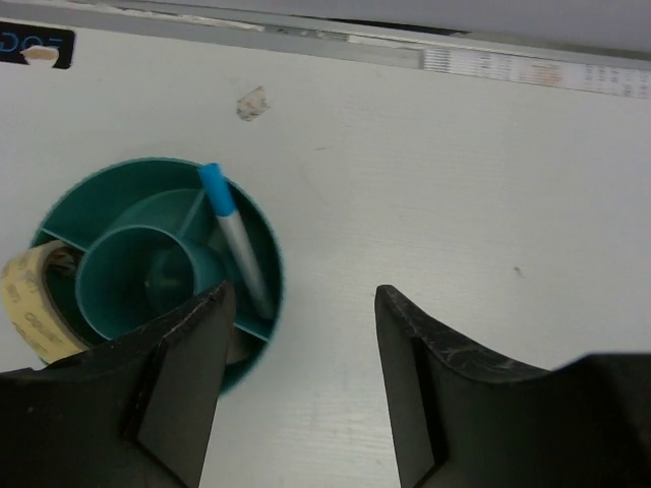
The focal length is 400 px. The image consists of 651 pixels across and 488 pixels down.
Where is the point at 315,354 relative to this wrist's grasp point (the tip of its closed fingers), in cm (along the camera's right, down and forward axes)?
(0.4, 6.9, 17.4)

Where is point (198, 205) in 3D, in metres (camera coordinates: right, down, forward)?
(-0.070, -0.025, 0.236)

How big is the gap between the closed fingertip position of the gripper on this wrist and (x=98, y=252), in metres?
0.124

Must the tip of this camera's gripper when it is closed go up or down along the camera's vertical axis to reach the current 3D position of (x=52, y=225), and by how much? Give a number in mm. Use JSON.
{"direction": "up", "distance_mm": 30}

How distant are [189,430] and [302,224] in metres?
0.239

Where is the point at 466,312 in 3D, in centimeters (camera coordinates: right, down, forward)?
(12.5, 5.4, 33.4)

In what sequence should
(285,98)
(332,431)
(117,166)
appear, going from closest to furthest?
(117,166) < (332,431) < (285,98)

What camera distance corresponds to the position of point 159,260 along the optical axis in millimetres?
287

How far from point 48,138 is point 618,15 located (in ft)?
1.607

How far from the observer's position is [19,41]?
330mm

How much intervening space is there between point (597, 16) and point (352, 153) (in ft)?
0.793

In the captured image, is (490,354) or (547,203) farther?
(547,203)

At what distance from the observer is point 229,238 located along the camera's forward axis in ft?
0.790

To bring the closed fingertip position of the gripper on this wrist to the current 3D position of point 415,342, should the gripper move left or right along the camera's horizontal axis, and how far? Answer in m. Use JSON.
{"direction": "right", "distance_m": 0.027}

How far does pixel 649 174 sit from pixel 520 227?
13.3 centimetres

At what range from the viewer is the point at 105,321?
210 mm

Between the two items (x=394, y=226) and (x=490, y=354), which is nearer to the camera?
(x=490, y=354)

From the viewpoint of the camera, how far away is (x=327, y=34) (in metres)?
0.371

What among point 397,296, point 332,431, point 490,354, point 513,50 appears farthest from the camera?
point 513,50

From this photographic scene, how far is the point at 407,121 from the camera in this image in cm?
34.5

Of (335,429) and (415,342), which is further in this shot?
(335,429)

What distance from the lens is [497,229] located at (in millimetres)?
342

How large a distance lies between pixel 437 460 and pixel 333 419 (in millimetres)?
266

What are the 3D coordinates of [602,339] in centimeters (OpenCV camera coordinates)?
(24.5, 7.9, 34.0)

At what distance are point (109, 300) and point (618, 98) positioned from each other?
44.7cm

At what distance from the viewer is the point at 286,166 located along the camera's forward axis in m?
0.335

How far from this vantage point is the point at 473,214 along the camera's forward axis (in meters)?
0.342
